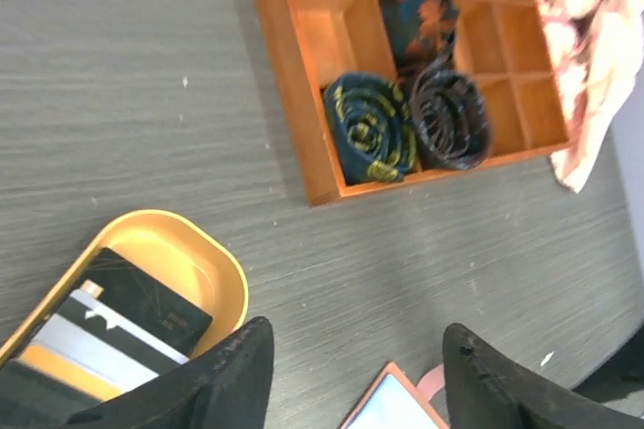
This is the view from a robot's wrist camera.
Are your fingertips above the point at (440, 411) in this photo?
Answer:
Yes
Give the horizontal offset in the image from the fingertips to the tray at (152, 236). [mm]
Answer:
141 mm to the left
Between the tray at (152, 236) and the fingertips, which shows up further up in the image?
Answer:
The tray at (152, 236)
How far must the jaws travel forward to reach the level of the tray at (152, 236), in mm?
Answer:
Approx. 146 mm
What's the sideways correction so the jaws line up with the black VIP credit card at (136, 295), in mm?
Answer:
144 mm to the left
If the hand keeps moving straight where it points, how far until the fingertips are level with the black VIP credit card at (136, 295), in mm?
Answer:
Approx. 104 mm
